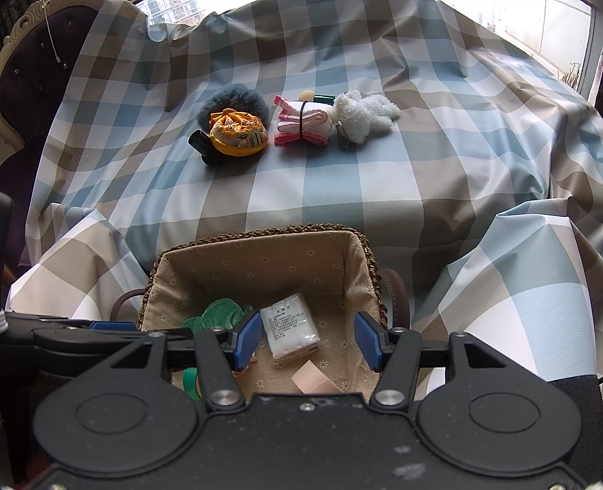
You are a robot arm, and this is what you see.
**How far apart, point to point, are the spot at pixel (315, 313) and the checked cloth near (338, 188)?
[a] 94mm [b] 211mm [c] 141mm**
c

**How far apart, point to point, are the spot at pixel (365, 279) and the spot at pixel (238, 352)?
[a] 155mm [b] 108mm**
a

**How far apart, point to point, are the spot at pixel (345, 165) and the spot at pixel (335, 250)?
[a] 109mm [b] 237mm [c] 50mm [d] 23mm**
a

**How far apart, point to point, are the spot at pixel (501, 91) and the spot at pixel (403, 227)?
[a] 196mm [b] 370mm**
b

